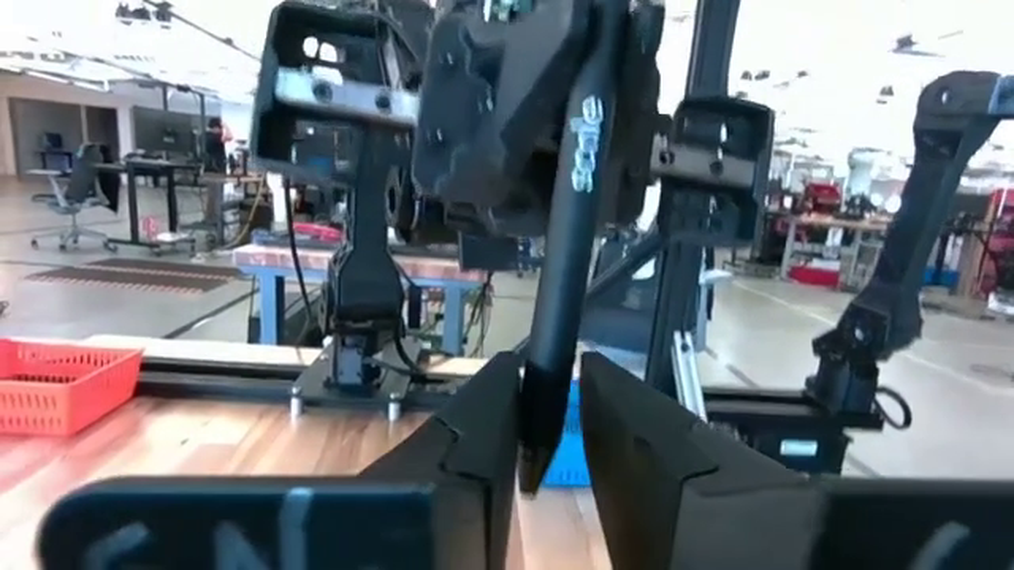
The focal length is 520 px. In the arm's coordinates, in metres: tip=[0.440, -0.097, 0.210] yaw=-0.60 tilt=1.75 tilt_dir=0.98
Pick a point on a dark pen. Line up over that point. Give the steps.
Dark pen: pixel (560, 300)
Where the gripper would land: (557, 378)
Offset right in the image ≈ -0.002 m
Offset up in the image ≈ -0.008 m, after correcting for the viewing angle (in raw pixels, the point is above the landing spot)
Image right, in the arm's axes = (cos(yaw), sin(yaw)) = (cos(-0.60), sin(-0.60)) = (0.825, -0.565)
Image up, in the arm's axes = (-sin(yaw), cos(yaw)) = (0.565, 0.825)
Move = offset right × image right + offset up × image up = -0.002 × (0.825, -0.565) + (-0.008) × (0.565, 0.825) = (-0.006, -0.005) m
Target = tip + move = (0.440, -0.097) + (-0.006, -0.005) = (0.434, -0.102) m
Distance to move = √((-0.006)² + (-0.005)²) = 0.008 m
Lined up before moving (within 0.02 m)? 0.008 < 0.02, so yes
